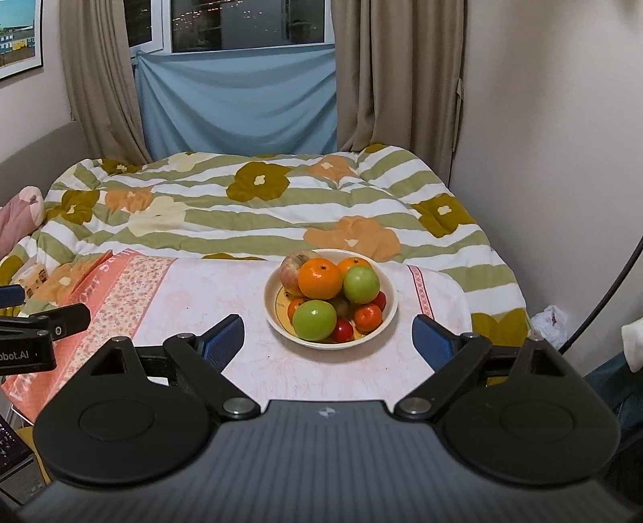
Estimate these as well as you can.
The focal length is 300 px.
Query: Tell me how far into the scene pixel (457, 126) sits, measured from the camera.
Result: 133.1 cm
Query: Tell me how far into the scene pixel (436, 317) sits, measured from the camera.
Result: 43.6 cm
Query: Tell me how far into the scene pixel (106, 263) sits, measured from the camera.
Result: 50.6 cm
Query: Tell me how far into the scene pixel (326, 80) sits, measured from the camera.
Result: 140.4 cm
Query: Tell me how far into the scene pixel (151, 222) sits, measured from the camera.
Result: 95.2 cm
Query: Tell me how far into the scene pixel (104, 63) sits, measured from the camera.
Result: 100.9 cm
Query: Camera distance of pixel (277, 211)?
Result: 99.6 cm
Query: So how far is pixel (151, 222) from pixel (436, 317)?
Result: 97.5 cm
